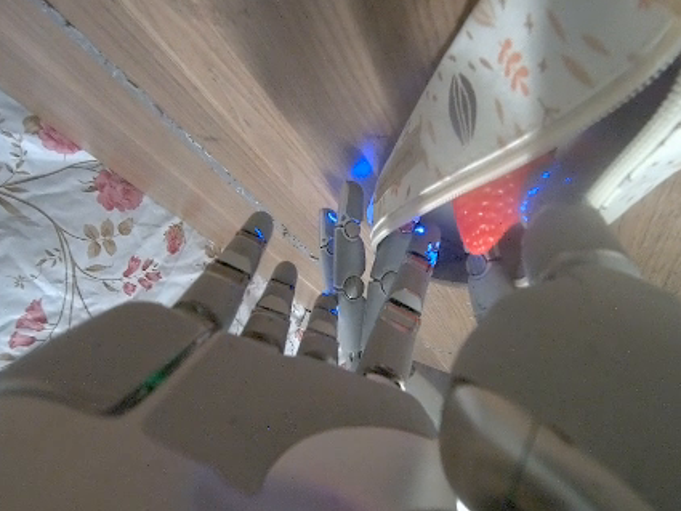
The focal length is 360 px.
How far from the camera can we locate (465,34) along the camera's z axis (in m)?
0.12

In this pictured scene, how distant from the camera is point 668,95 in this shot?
3.41 inches

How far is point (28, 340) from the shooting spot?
0.45 metres

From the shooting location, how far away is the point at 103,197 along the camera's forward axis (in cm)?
49.9

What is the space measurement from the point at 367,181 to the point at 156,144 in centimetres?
23.6

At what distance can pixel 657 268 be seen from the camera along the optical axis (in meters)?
0.18

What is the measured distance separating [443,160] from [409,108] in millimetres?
51

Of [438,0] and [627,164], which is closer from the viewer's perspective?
[627,164]

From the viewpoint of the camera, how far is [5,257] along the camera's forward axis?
1.397 ft

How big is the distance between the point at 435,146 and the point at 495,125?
2.5 centimetres

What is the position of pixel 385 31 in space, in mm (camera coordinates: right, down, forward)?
(18, -79, 140)

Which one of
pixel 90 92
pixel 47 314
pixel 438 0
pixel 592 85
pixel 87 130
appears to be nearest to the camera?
pixel 592 85

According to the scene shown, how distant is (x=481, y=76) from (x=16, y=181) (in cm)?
52.8

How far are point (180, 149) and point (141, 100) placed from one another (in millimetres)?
56

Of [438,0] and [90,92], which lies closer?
[438,0]

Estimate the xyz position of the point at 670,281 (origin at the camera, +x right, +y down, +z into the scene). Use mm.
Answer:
(178, 13, 186)

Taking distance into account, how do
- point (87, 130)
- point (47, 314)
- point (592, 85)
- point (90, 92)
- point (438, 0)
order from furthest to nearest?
point (47, 314) → point (87, 130) → point (90, 92) → point (438, 0) → point (592, 85)

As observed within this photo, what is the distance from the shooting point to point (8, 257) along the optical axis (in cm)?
42.8

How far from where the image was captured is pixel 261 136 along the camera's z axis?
25.1 centimetres

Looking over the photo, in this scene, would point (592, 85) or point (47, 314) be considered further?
point (47, 314)

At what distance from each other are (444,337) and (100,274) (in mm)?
483

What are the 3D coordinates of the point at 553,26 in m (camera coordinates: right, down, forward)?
(0.056, -0.055, 0.094)

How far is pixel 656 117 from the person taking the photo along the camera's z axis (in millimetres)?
90
